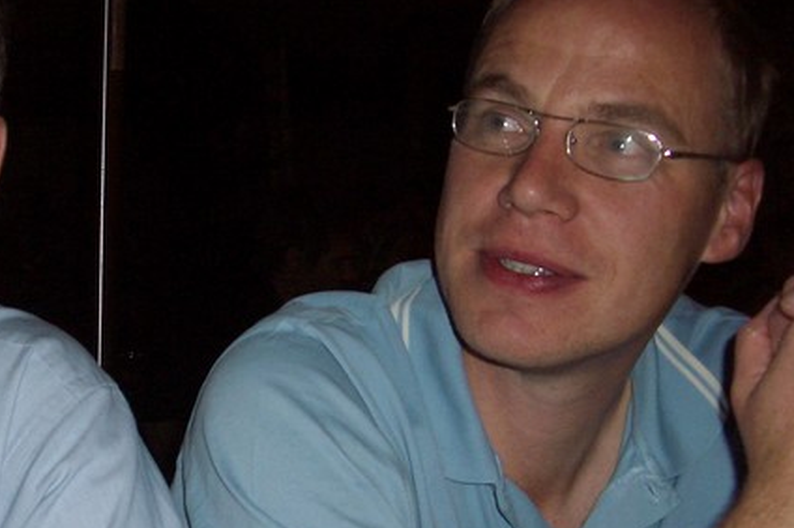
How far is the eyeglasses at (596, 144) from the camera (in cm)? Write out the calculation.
Edge pixels: (456, 103), (737, 162)
Actual size: about 16.1 cm
Apparent size = sqrt((737 - 456)^2 + (162 - 103)^2) = 287 px
Focal length: about 1510 px
Distance = focal length * actual size / apparent size = 1510 * 16.1 / 287 = 84.7 cm
